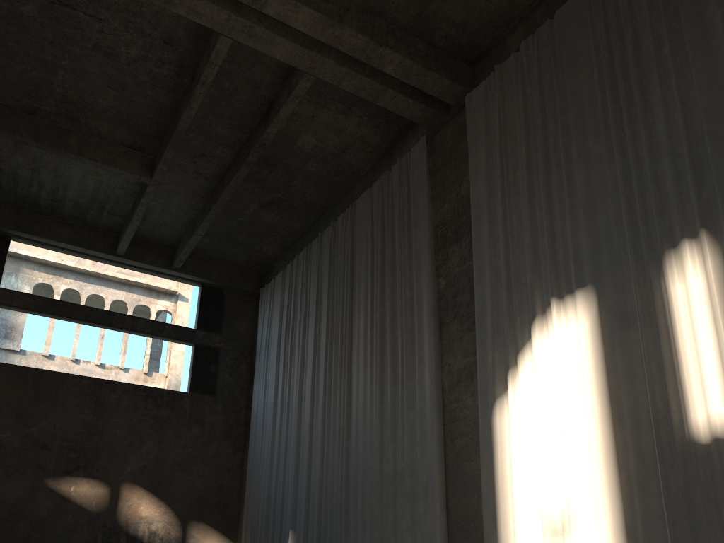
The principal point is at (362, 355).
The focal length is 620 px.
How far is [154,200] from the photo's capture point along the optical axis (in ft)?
47.5

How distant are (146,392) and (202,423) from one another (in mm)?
1616

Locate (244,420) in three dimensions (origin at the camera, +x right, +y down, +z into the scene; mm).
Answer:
(-3156, 1748, 16757)

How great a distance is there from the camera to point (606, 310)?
276 inches

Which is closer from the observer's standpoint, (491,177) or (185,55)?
(491,177)

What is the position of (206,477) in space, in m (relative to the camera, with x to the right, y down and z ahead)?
(-3.94, 3.10, 15.78)

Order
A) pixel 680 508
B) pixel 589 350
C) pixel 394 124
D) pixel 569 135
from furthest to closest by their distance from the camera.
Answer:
pixel 394 124
pixel 569 135
pixel 589 350
pixel 680 508

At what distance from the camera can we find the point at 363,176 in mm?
13468

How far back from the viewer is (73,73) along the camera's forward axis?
427 inches

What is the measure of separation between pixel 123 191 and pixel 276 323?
468cm

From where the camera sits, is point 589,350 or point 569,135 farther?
point 569,135

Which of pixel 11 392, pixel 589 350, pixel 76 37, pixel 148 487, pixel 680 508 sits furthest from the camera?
pixel 148 487

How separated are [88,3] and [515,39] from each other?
6.60 m

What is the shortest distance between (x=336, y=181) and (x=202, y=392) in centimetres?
661

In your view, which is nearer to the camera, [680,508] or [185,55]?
[680,508]

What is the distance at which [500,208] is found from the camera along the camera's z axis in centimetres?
888

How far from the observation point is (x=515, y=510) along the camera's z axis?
24.6 ft

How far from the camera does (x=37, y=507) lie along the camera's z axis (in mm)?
13654

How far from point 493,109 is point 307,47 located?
3027 millimetres

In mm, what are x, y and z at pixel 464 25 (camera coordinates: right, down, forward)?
(1607, -5186, 9773)

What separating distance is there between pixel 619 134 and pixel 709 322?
104 inches

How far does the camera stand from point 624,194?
7014 millimetres

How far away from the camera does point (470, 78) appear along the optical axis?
1045cm
